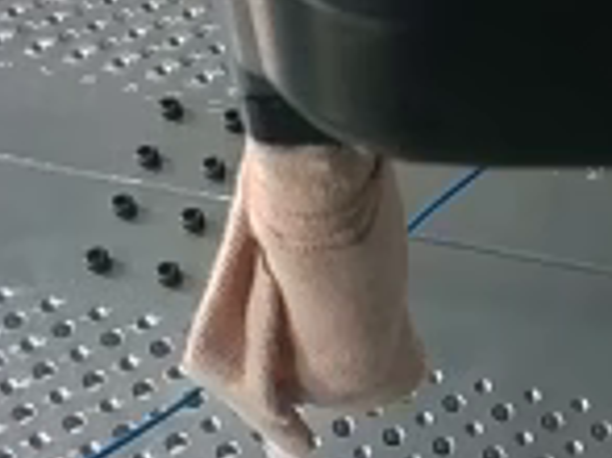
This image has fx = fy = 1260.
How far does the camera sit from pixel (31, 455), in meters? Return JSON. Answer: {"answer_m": 0.495}
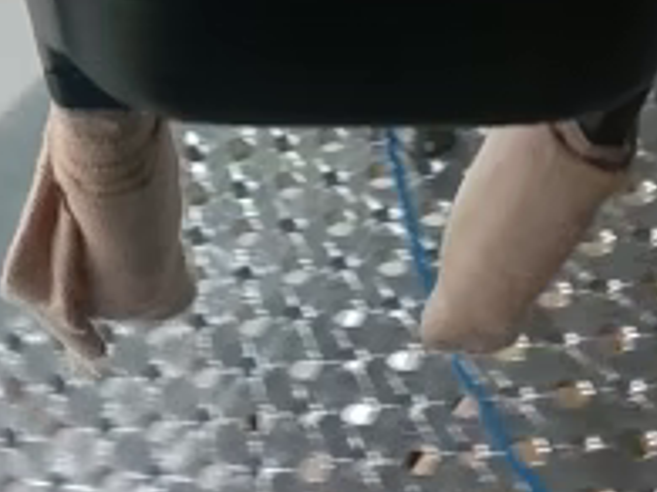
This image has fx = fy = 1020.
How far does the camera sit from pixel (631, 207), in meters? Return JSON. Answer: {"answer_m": 0.298}
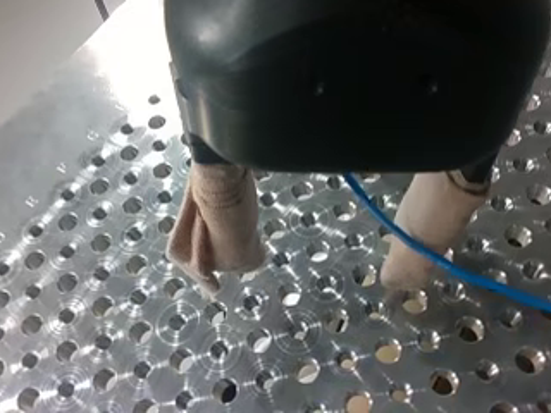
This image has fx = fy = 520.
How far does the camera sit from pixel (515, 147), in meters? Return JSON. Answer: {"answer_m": 0.205}
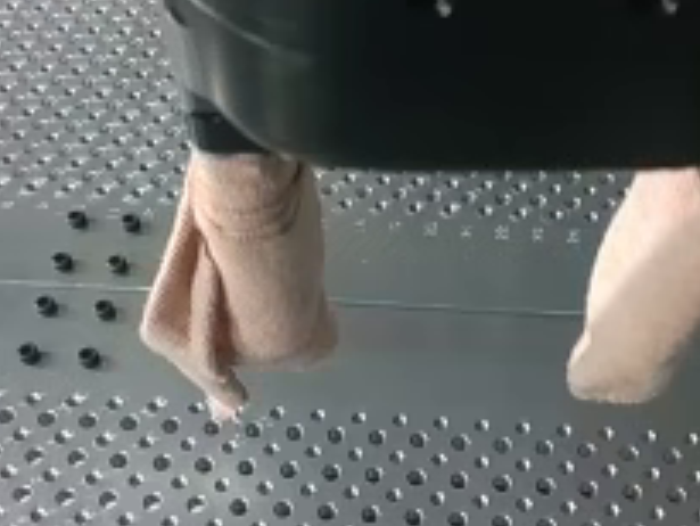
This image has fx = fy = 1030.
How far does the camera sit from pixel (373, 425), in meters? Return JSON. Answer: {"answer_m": 0.501}
